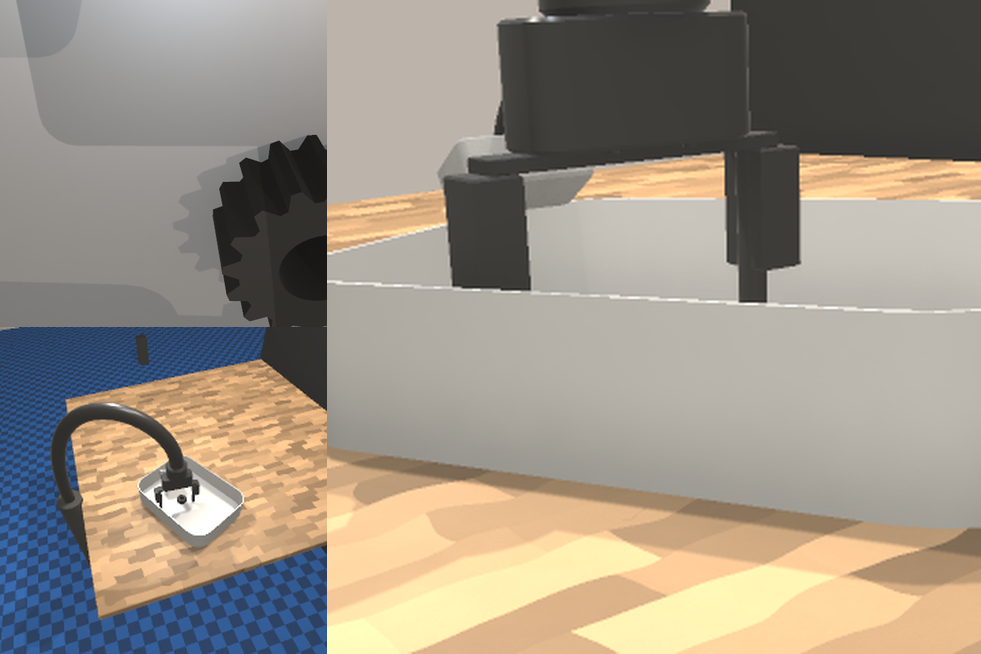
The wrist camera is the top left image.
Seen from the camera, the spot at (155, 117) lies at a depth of 9 cm.
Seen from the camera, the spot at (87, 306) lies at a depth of 11 cm.
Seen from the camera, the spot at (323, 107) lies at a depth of 9 cm.
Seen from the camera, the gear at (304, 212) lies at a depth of 8 cm.
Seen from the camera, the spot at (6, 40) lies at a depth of 8 cm.
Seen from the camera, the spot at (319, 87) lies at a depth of 8 cm.
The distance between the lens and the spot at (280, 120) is 9 cm.
